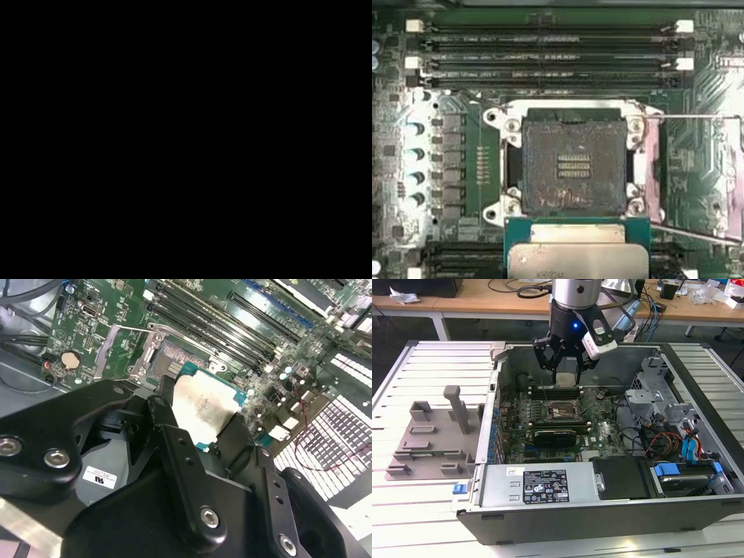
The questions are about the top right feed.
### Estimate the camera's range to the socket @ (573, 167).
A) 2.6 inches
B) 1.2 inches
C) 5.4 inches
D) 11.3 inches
D

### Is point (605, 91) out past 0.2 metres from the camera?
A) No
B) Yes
B

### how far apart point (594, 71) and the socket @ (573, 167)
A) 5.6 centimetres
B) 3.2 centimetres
A

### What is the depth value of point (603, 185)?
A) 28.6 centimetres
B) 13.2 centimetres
A

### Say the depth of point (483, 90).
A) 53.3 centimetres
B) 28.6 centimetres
B

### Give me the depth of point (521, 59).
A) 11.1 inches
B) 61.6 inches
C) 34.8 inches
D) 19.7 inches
A

